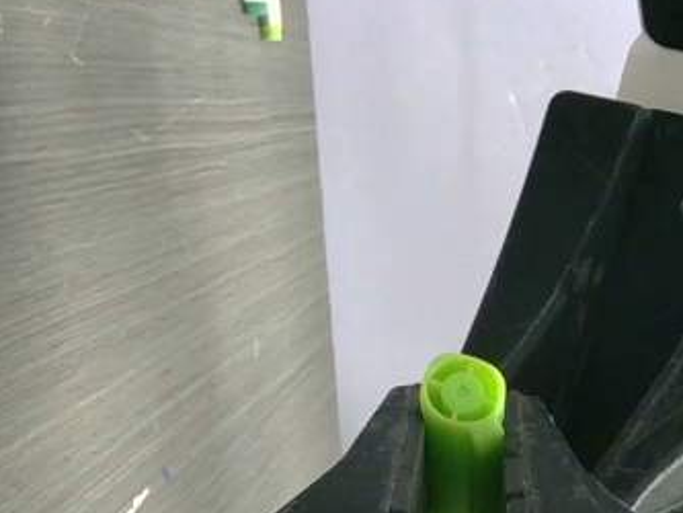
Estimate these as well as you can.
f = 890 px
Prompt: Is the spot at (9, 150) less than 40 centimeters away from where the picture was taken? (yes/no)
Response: Yes.

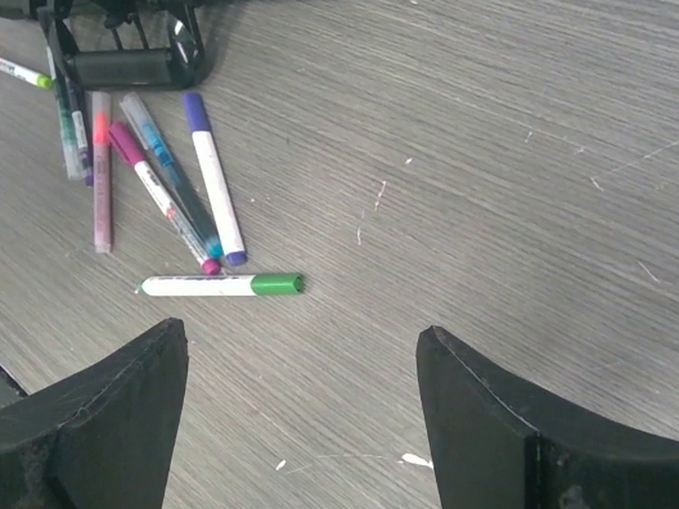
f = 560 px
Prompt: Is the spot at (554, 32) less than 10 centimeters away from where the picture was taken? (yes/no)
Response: No.

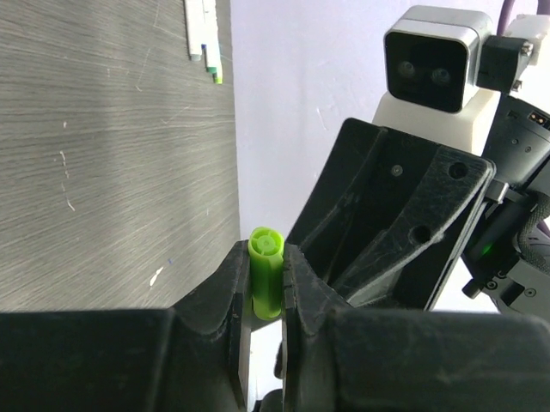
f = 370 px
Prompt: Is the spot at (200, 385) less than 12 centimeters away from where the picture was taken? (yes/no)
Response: Yes.

